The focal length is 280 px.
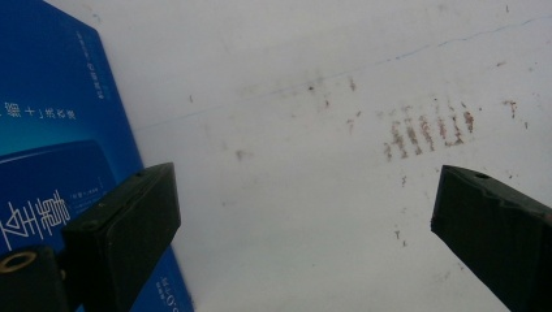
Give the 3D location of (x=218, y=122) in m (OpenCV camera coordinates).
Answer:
(-0.046, -0.027, 0.224)

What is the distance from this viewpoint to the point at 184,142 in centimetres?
22.7

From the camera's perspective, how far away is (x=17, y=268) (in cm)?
5.1

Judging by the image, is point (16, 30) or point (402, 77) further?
point (402, 77)

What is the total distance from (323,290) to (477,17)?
24.5cm

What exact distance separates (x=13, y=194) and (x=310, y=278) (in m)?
0.20

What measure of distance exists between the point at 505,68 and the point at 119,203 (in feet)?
0.88

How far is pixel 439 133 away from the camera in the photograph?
0.22 m

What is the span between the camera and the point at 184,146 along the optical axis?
227mm

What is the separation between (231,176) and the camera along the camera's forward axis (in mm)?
229

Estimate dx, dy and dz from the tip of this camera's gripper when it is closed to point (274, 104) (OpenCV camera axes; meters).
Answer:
(-0.011, -0.048, 0.108)

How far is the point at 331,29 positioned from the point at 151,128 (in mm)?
160

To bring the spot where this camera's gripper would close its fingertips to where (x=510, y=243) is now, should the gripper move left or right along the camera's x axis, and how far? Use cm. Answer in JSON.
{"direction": "right", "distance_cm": 4.3}

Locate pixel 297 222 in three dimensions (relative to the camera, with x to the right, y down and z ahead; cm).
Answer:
(1.7, 5.5, 23.2)

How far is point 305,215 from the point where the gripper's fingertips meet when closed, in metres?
0.12

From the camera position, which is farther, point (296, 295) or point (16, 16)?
point (296, 295)

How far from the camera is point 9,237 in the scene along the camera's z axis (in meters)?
0.11

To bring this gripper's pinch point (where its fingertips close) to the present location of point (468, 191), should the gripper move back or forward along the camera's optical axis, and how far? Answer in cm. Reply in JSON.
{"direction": "back", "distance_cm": 3.8}

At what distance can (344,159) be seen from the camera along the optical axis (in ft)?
0.73

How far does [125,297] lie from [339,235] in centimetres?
19.0

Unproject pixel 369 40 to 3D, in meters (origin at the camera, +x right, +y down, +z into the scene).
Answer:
(0.070, -0.088, 0.213)

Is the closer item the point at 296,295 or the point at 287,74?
the point at 287,74

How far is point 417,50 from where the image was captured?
0.21 metres

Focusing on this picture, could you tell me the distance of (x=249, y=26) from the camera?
21.5cm

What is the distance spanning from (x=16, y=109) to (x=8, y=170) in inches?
1.22
